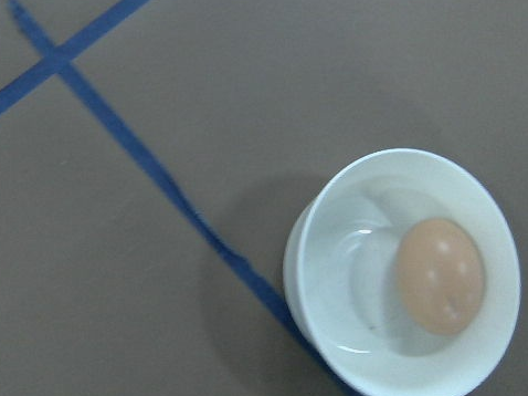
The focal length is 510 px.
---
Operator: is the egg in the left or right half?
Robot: right
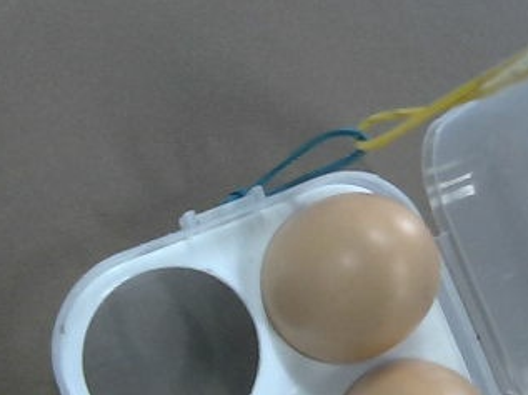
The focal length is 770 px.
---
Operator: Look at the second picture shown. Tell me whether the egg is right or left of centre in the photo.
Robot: right
